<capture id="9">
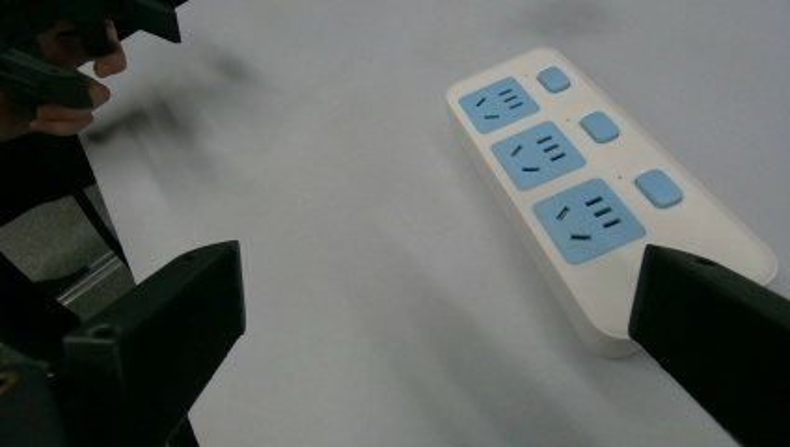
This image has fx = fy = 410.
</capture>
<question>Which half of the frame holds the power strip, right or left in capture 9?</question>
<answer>right</answer>
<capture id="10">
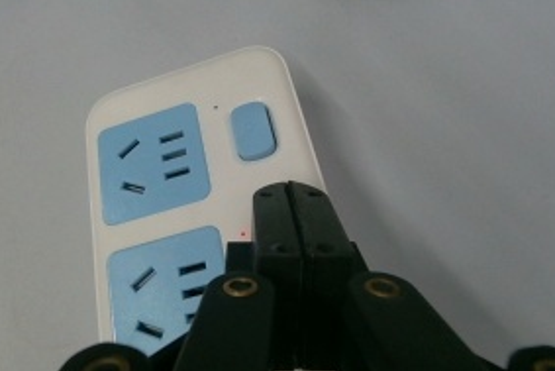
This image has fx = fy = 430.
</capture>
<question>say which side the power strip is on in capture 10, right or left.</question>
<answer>left</answer>
